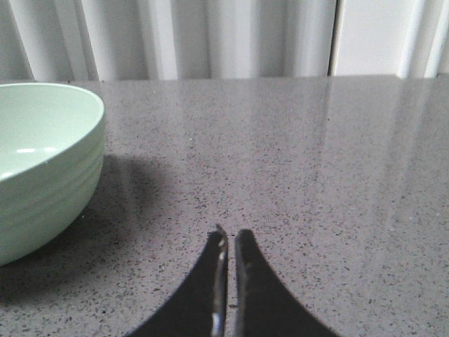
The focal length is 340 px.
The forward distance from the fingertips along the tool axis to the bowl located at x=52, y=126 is 230 mm.
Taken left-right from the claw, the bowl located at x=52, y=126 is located 167 mm to the left.
